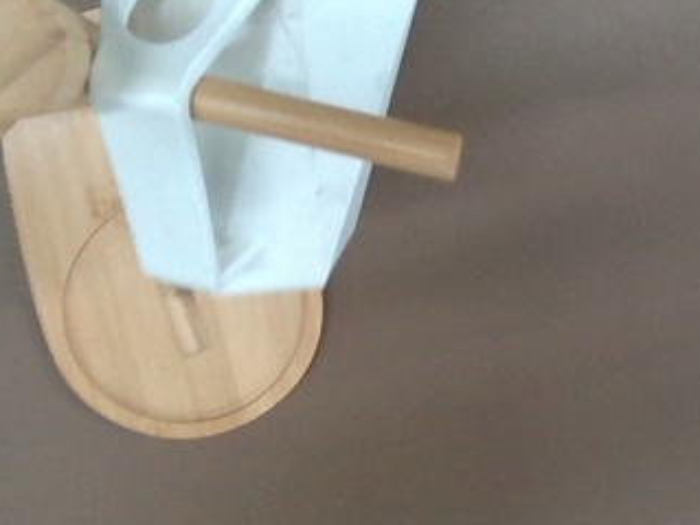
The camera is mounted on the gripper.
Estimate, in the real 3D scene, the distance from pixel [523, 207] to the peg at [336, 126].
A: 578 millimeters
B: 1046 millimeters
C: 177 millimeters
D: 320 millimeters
D

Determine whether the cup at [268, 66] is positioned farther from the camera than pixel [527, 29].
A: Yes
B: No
B

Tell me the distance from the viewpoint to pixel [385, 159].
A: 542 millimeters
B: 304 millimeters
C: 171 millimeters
C

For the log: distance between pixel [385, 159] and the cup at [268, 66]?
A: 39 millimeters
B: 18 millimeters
A

